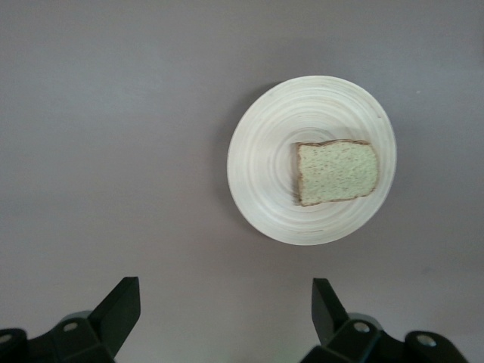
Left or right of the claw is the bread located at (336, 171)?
right
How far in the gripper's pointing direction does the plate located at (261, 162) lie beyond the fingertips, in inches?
14.6 in
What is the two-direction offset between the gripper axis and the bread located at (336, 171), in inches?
6.9 in to the right; 2.1 in up
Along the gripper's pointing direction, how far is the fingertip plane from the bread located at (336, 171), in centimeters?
36.8 cm
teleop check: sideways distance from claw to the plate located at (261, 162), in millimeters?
40 mm to the right
